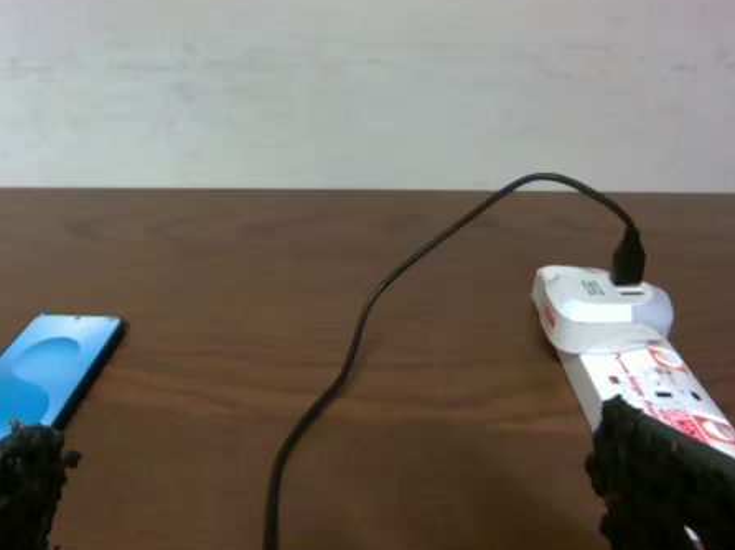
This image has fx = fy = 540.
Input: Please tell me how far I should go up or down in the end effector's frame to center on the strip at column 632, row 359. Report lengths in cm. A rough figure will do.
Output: down 10
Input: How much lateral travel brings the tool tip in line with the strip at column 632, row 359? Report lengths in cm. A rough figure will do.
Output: right 19
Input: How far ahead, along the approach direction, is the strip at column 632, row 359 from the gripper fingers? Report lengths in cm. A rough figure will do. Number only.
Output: 19
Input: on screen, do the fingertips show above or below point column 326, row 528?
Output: above
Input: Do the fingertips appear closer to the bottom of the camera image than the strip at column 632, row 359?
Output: yes
